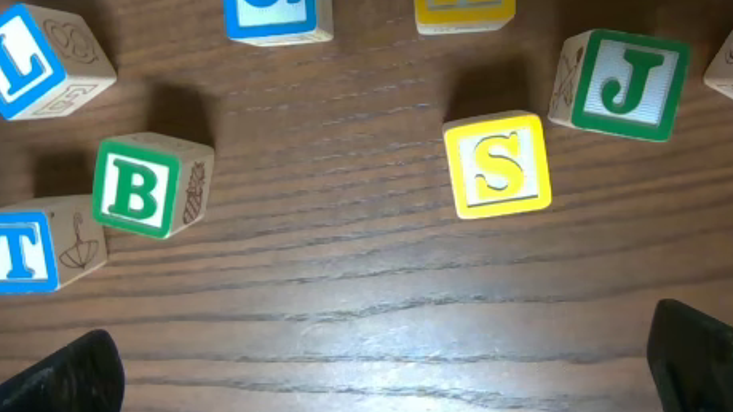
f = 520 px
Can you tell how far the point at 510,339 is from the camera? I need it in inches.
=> 8.1 inches
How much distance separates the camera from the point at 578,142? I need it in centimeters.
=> 18.6 centimeters
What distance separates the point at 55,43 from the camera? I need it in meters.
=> 0.174 meters
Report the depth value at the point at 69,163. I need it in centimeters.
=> 21.1 centimeters
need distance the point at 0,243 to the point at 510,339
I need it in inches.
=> 7.6 inches
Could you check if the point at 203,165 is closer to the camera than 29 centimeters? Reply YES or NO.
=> YES
